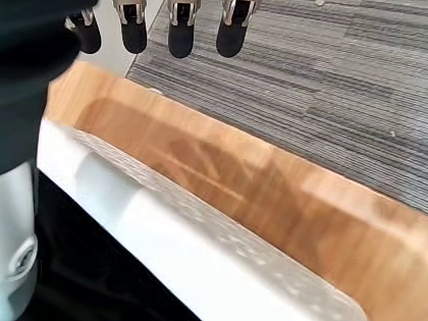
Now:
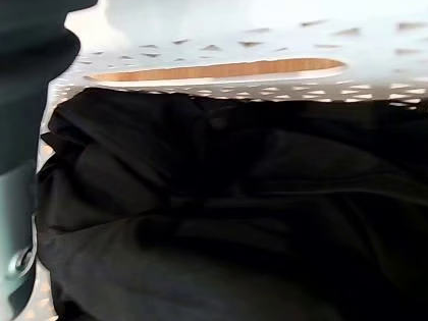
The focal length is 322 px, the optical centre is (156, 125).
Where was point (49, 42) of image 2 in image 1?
on the gripper
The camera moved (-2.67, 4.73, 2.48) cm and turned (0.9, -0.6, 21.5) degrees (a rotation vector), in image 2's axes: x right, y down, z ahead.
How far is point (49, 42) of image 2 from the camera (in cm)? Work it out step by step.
Same point in image 1: it moves with the camera, so can't triangulate
Depth by eye ≈ 5.9 cm
